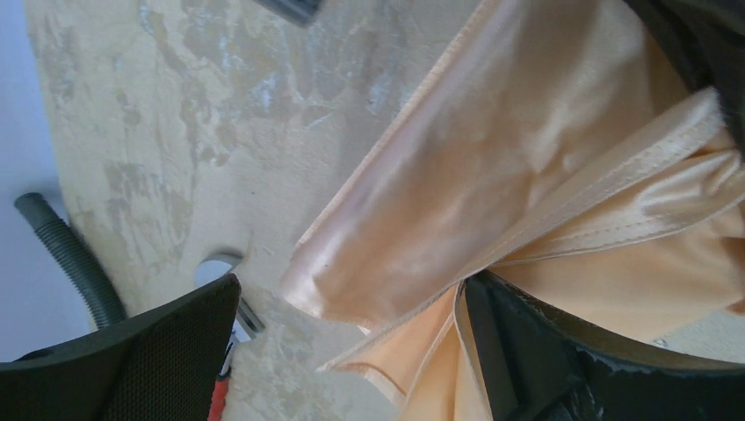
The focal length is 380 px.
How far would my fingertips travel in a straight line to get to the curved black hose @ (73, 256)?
355 millimeters.
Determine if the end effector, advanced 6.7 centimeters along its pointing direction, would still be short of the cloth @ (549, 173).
No.
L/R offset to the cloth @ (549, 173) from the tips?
Right: 80 millimeters.
